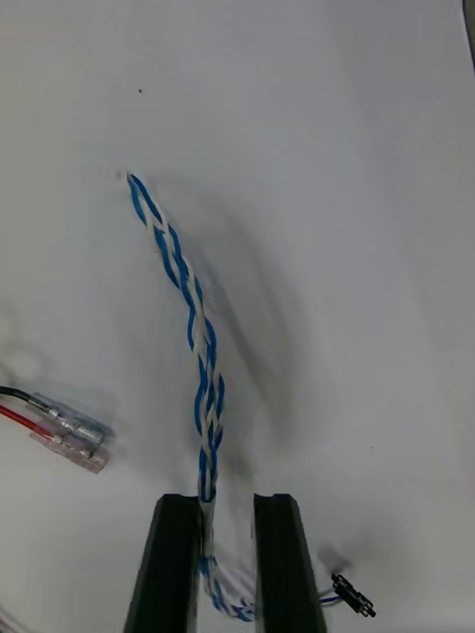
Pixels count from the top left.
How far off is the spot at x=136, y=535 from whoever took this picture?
4.9 inches

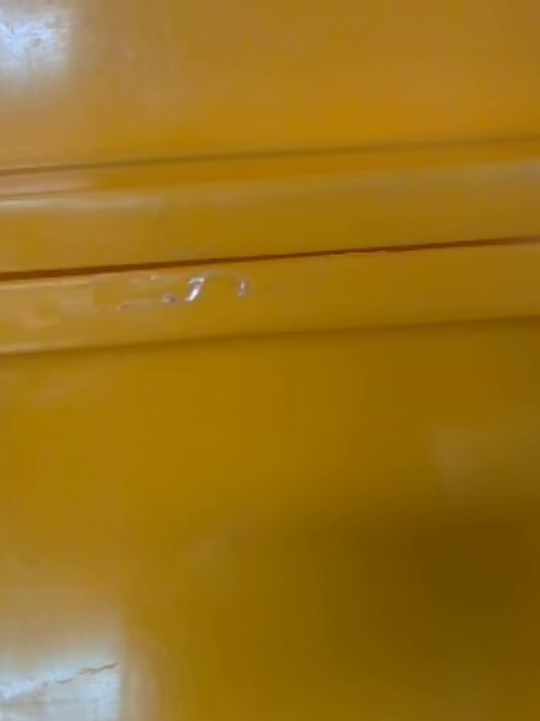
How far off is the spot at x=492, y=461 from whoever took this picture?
9.5 inches

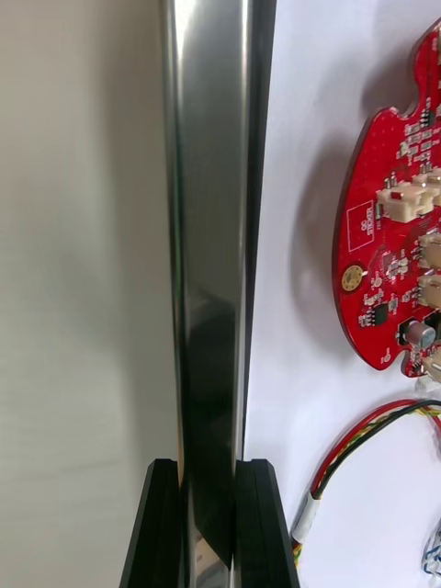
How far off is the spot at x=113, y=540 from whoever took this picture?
5.9 inches

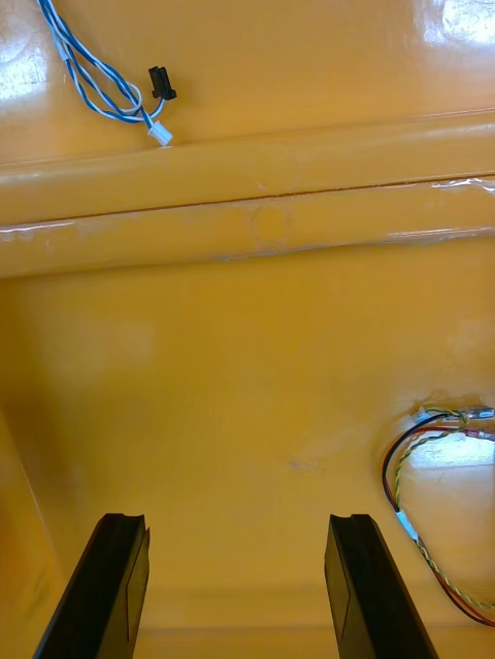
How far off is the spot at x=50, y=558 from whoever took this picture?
10.0 inches

